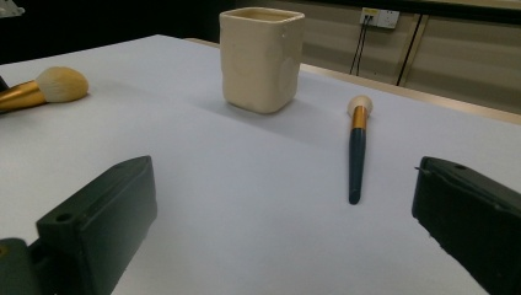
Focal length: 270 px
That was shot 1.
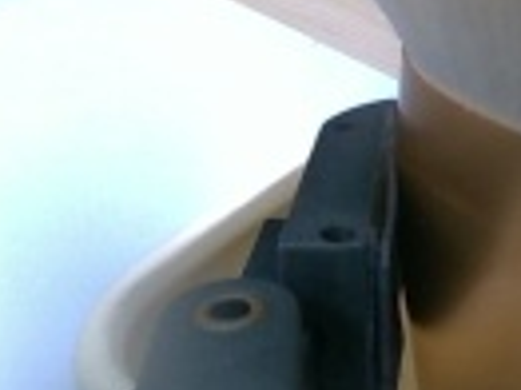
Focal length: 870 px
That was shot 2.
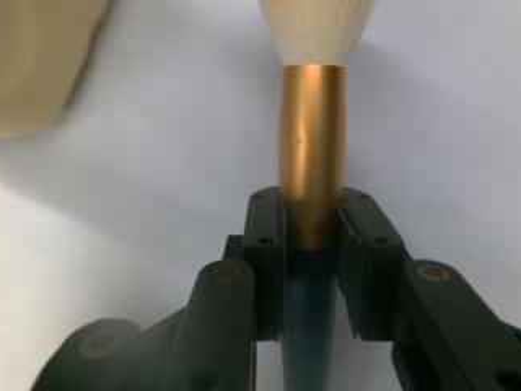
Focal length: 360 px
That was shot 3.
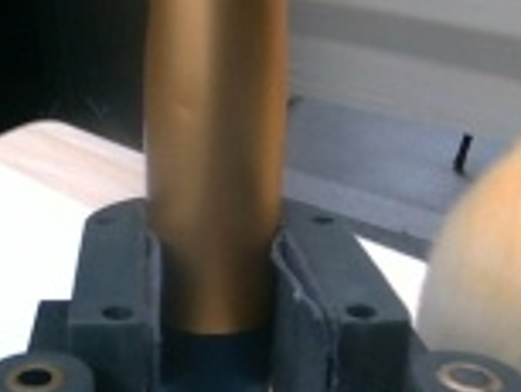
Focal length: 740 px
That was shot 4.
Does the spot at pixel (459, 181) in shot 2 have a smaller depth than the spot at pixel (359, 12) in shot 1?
Yes.
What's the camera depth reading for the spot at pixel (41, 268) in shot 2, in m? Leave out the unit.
0.313
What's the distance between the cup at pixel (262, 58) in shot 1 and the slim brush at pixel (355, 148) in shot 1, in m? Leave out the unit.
0.135
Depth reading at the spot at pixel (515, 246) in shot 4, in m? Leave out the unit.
0.104
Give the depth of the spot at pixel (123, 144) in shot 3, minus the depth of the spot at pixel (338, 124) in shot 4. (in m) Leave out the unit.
-1.968
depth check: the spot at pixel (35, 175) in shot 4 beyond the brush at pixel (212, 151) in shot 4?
Yes.
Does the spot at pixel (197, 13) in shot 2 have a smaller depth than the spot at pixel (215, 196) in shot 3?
No.
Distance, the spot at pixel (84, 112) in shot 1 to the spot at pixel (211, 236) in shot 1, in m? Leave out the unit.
0.250
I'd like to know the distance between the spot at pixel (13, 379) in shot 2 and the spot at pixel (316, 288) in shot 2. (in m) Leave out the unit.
0.219
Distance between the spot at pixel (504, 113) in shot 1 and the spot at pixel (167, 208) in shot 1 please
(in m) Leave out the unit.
0.499
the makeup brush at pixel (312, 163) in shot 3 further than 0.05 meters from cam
Yes.
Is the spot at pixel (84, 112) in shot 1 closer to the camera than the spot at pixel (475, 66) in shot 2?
No.
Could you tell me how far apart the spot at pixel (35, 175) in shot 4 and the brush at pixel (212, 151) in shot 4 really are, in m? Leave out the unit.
0.444
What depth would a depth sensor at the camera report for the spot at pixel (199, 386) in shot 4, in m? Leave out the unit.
0.083
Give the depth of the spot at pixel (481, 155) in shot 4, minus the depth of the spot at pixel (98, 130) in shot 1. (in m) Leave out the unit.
1.639
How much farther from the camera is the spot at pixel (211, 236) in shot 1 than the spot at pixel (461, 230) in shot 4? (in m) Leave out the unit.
0.074
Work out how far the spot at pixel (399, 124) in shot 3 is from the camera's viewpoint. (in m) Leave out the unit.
0.124
